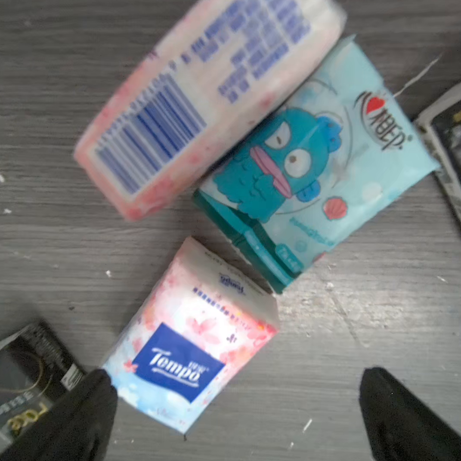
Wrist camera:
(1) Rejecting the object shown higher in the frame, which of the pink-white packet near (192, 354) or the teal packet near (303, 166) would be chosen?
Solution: The pink-white packet
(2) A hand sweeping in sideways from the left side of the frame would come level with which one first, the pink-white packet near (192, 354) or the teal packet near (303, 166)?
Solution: The pink-white packet
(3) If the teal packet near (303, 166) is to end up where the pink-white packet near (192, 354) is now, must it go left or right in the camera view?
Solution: Left
